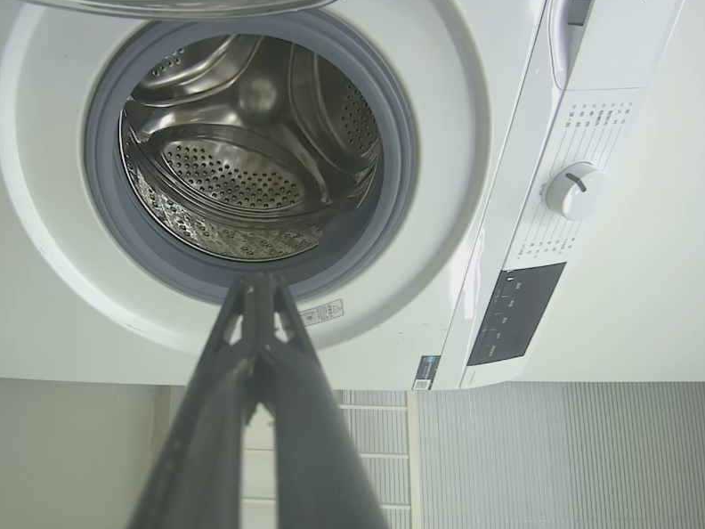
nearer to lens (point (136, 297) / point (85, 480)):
point (136, 297)
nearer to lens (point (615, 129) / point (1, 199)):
point (1, 199)
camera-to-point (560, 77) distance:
16.9in
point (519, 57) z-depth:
16.2in
